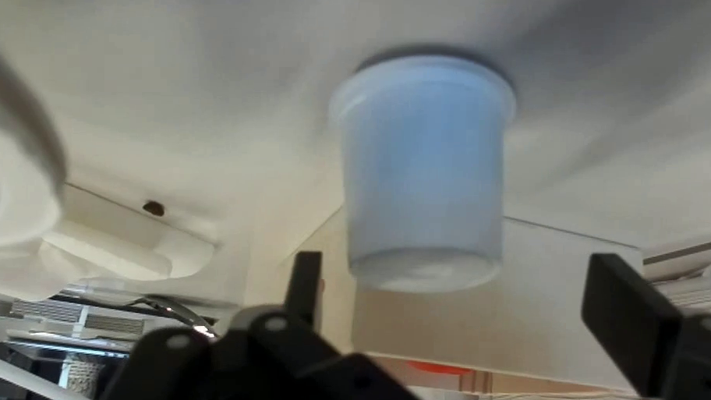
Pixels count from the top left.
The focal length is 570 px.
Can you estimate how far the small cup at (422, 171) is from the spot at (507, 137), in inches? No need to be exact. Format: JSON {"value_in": 2}
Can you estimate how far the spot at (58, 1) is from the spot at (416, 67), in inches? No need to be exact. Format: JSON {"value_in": 3}
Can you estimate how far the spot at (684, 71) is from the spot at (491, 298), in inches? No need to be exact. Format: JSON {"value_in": 5}
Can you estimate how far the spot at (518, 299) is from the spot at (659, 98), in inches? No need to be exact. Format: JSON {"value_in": 4}
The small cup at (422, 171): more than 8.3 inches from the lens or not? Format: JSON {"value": false}
